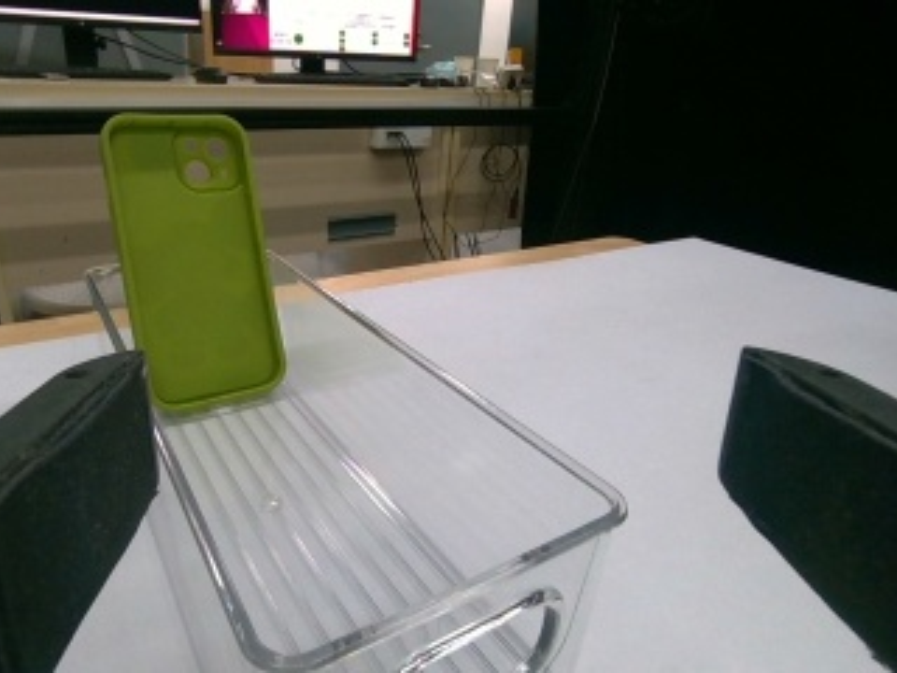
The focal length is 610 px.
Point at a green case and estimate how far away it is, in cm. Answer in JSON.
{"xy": [186, 217], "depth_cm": 32.4}
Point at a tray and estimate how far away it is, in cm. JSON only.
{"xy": [379, 525], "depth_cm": 24.7}
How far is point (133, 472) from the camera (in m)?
0.085
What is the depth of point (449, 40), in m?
3.227
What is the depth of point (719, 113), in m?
1.281
